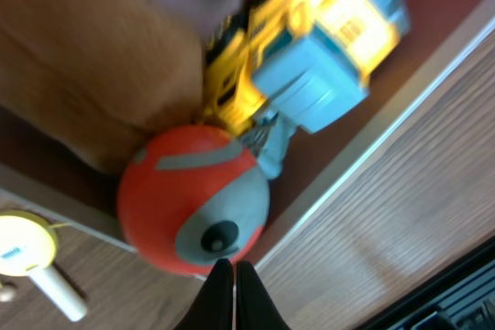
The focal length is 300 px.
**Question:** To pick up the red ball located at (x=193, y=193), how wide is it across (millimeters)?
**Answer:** 57

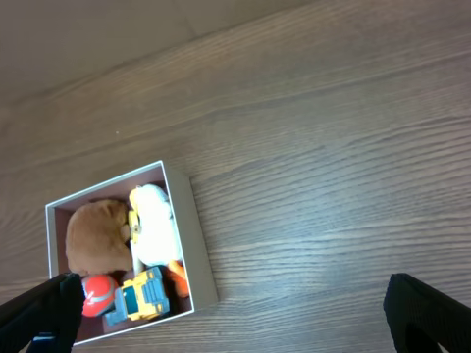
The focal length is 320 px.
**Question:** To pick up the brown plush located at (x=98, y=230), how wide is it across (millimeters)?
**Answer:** 81

